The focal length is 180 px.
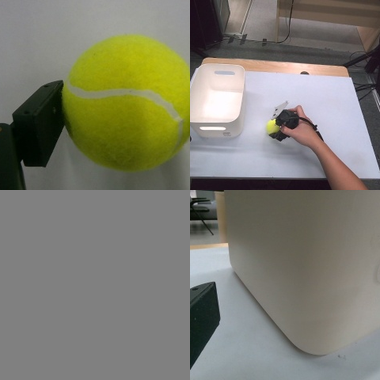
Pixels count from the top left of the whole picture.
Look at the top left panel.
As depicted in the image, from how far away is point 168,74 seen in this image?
0.214 ft

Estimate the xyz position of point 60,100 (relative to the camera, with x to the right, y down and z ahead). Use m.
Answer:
(-0.018, 0.003, 0.094)

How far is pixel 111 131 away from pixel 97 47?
1.40 inches

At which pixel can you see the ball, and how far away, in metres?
(129, 103), 0.062 metres

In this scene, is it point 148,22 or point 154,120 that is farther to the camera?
point 148,22

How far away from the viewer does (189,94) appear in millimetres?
68

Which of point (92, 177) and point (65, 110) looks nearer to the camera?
point (65, 110)

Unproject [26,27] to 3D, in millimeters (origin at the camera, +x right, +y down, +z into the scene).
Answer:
(-54, -53, 144)

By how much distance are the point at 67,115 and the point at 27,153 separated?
22 millimetres

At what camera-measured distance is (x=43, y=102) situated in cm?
7.9

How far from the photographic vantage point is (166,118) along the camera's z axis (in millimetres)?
62

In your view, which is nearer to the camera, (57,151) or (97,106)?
(97,106)

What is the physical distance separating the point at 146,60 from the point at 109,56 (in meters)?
0.014

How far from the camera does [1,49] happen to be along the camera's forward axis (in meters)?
0.142

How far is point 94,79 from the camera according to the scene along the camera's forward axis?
69mm

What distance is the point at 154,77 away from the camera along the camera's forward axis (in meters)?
0.063

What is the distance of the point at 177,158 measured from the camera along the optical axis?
0.115 meters

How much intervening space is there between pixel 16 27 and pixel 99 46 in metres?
0.100
